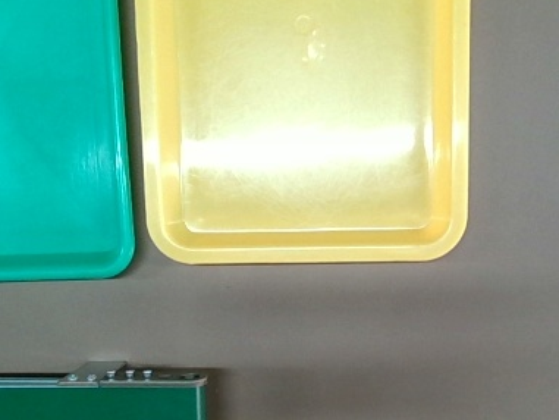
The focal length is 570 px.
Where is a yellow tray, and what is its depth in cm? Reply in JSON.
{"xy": [304, 53], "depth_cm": 47.4}
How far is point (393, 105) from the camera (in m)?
0.480
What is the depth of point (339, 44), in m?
0.473
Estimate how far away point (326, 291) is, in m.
0.500
